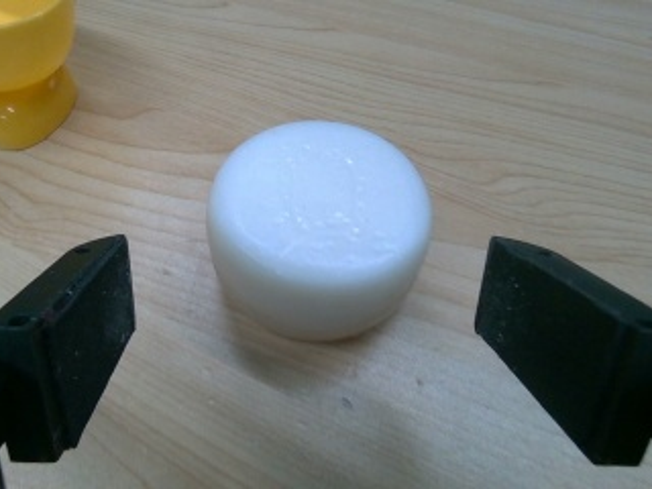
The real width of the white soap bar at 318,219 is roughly 5.9 centimetres.
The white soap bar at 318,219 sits 11.8 centimetres from the camera.
